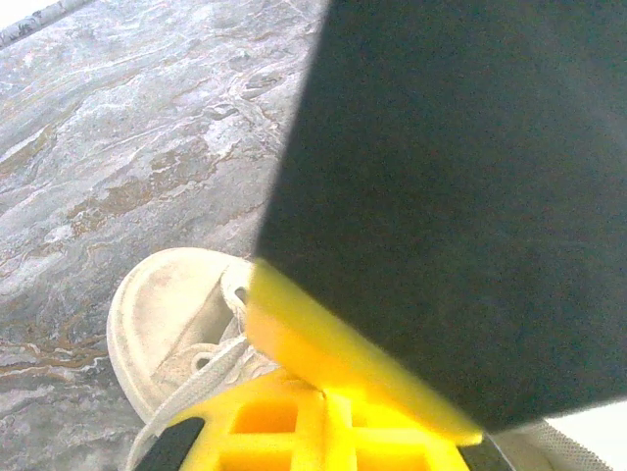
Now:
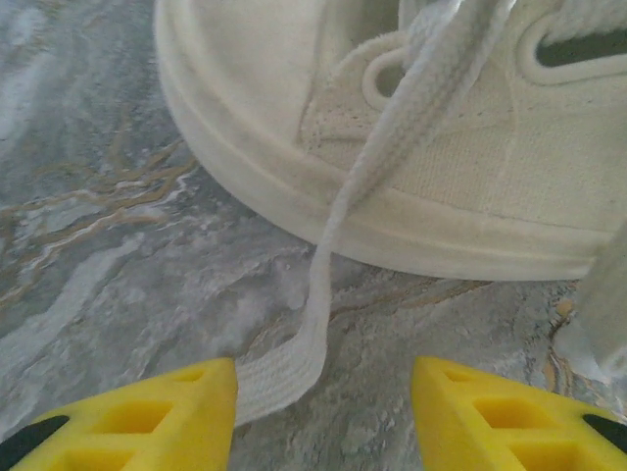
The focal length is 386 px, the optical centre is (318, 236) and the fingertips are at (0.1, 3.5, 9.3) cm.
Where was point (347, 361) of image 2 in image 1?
out of view
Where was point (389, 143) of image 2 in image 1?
[185, 397]
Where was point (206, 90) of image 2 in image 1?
[123, 334]
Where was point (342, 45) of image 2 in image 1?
[195, 336]
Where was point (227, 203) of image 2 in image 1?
[115, 385]
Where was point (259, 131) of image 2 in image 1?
[137, 365]
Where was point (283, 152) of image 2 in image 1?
[144, 379]
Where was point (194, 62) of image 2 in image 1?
[123, 319]
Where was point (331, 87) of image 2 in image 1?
[175, 358]
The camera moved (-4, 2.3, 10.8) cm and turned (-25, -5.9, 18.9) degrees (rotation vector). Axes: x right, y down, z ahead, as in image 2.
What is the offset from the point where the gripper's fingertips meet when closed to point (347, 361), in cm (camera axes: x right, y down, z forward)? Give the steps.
Same point in image 1: out of view, so can't triangulate
Depth by eye ≈ 12.2 cm
Right of the camera = (x − centre x) × depth ÷ focal length = (347 − 318) × 12.2 ÷ 386 = 0.9 cm
Down from the camera = (y − centre y) × depth ÷ focal length = (361 − 236) × 12.2 ÷ 386 = 4.0 cm
Offset = (right, down, depth) − fingertips = (0.9, 4.0, 12.2) − (0.1, 3.5, 9.3) = (0.8, 0.5, 2.9) cm
If I closed now, would that point be between the fingertips? no
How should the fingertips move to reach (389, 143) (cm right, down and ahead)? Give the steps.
Same point in image 1: (185, 397)
Lens distortion: small
Without the rotation = (185, 397) rotated by (25, 5.9, -18.9) degrees = (264, 245)
Shift in x = 264 − 389 = -125 px
Pixels from centre = 264 − 318 = -54 px
Depth = (focal length × move right − pixels from centre × move ahead) ÷ shift = (386 × (-4) − (-54) × 10.8) ÷ (-125) = (-1544 − (-583.2)) ÷ (-125) = -960.8 ÷ (-125) = 7.7 cm
Right of the camera = (x − centre x) × depth ÷ focal length = (389 − 318) × 7.7 ÷ 386 = 1.4 cm
Down from the camera = (y − centre y) × depth ÷ focal length = (143 − 236) × 7.7 ÷ 386 = -1.9 cm
Offset = (right, down, depth) − fingertips = (1.4, -1.9, 7.7) − (0.1, 3.5, 9.3) = (1.3, -5.4, -1.6) cm
If I closed now, would that point be between the fingertips? no
